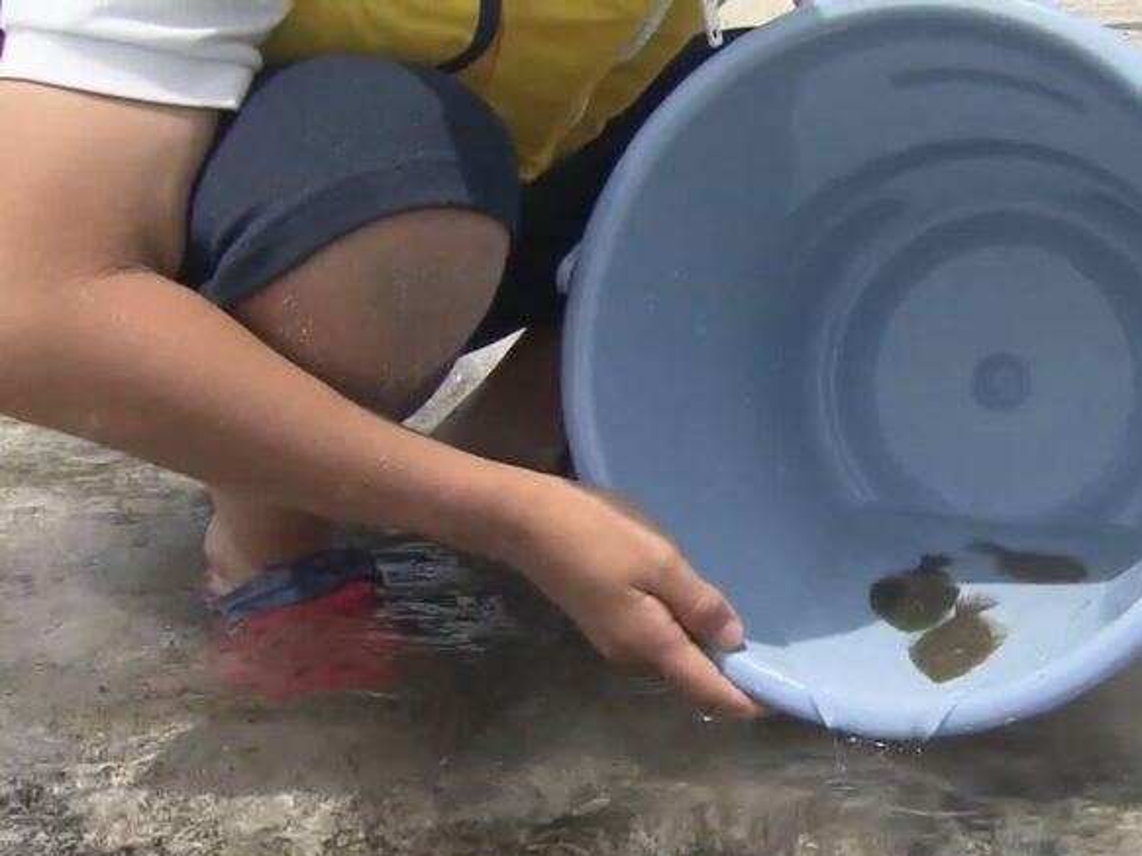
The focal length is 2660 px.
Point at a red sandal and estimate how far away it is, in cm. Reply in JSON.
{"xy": [305, 629], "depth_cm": 146.4}
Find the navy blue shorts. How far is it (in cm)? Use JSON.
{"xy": [389, 167], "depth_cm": 130.9}
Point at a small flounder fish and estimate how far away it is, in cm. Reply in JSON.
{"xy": [1033, 564], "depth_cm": 157.0}
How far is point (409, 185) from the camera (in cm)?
130.9
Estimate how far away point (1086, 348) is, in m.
1.652
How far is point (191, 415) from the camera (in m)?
1.276
